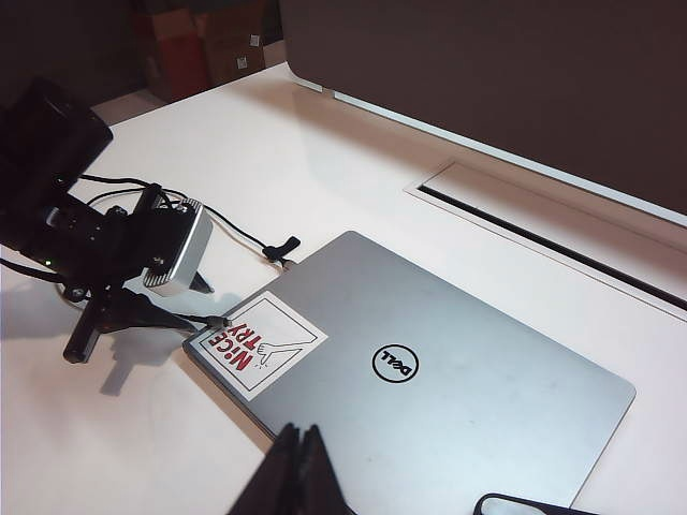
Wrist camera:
Find out if the laptop at [428, 374] is farther than 20 centimeters from the camera
True or false?
True.
Which is more close to camera, pixel [426, 334] or pixel [98, 44]?
Pixel [426, 334].
Which is the more distant of pixel [630, 328] and pixel [410, 28]?
Pixel [410, 28].
